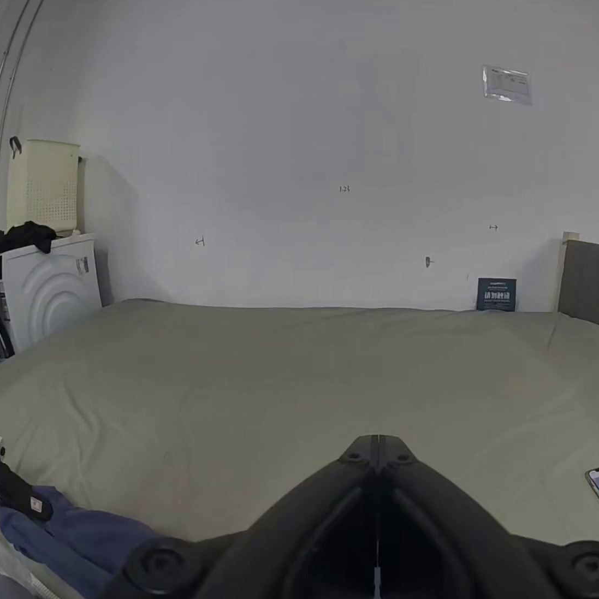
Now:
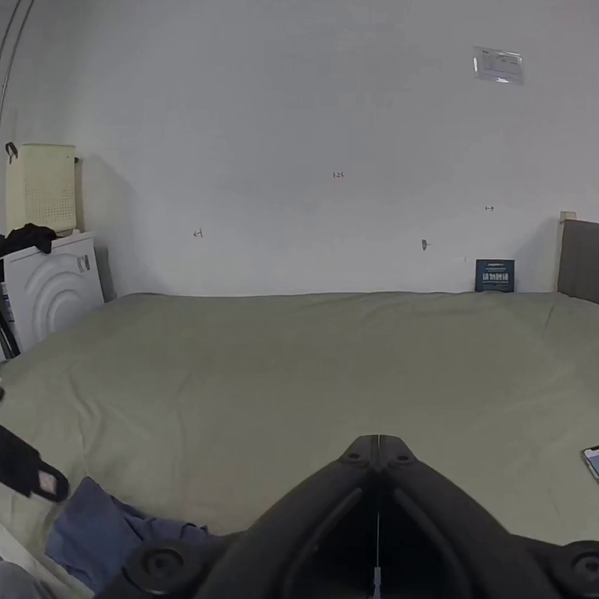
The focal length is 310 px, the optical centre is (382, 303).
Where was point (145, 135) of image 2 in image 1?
[151, 138]
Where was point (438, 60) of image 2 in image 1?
[447, 77]
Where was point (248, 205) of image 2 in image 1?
[252, 214]
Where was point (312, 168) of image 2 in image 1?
[318, 181]
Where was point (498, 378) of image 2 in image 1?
[503, 398]
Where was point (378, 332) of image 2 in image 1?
[381, 350]
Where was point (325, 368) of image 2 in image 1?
[330, 385]
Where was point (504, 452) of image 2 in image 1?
[511, 474]
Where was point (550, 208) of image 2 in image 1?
[553, 228]
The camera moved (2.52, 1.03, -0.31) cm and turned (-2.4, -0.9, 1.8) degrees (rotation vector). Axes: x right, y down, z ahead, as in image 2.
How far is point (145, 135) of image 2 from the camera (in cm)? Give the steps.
In image 1: (151, 138)
Lens distortion: too large to triangulate
Depth by eye: about 103.1 cm
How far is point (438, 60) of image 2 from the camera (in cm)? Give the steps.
In image 1: (447, 77)
Lens distortion: too large to triangulate
Depth by eye: about 98.9 cm
